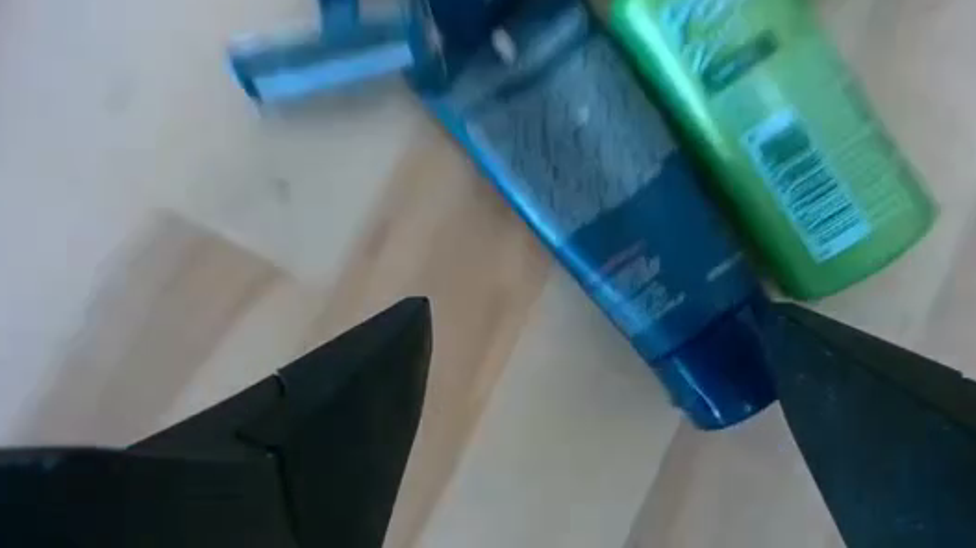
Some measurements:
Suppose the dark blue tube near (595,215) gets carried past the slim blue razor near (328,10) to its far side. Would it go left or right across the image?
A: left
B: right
A
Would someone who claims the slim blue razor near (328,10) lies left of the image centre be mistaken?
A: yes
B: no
B
